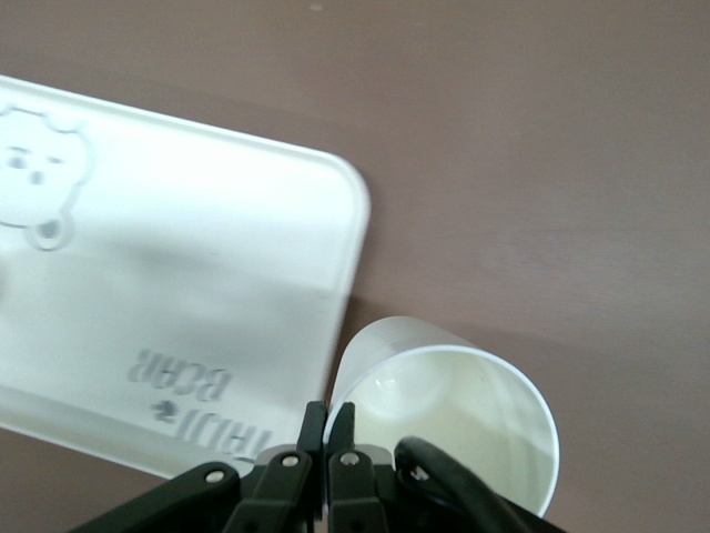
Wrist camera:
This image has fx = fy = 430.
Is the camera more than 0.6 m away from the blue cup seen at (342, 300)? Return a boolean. No blue cup in view.
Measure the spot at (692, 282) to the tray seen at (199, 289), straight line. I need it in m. About 0.298 m.
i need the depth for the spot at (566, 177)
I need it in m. About 0.252 m.
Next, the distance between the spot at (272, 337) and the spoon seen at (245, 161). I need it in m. Not visible.
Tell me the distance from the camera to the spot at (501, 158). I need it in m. About 0.256 m.
